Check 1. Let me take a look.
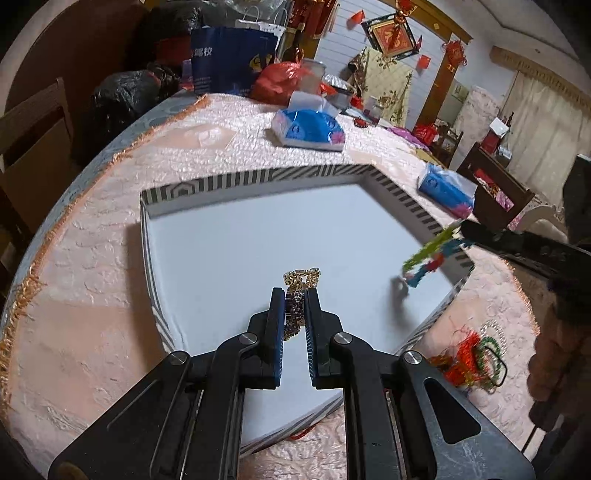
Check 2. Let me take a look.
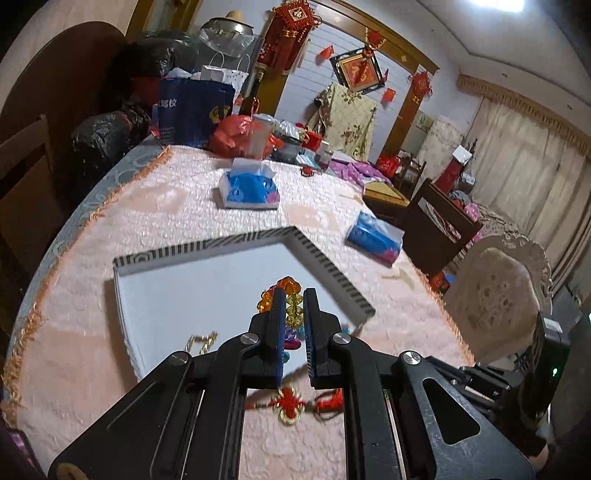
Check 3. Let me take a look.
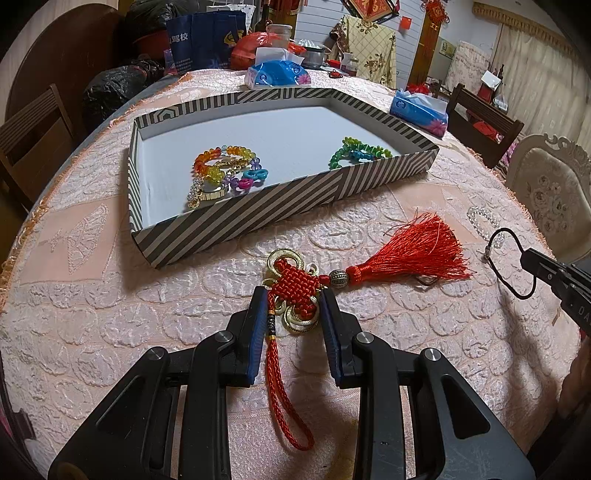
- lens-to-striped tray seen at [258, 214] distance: 147 millimeters
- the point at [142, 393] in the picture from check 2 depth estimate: 45 millimeters
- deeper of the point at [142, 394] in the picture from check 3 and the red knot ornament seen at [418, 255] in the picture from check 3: The red knot ornament seen at [418, 255] in the picture from check 3
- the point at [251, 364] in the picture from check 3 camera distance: 69 millimeters
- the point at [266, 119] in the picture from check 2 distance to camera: 611 millimeters
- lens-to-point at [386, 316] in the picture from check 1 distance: 194 millimeters
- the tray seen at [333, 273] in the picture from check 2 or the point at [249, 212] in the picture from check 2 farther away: The point at [249, 212] in the picture from check 2
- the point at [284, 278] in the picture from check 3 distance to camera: 131 millimeters
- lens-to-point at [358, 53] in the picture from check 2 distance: 2088 millimeters
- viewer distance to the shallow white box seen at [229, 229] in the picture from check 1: 220 millimeters
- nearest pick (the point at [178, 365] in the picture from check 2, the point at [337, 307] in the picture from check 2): The point at [178, 365] in the picture from check 2
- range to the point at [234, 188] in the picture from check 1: 245 millimeters
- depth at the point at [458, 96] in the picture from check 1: 2305 millimeters
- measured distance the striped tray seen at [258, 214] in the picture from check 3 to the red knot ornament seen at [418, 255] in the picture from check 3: 115 millimeters
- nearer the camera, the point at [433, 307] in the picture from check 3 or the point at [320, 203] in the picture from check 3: The point at [433, 307] in the picture from check 3
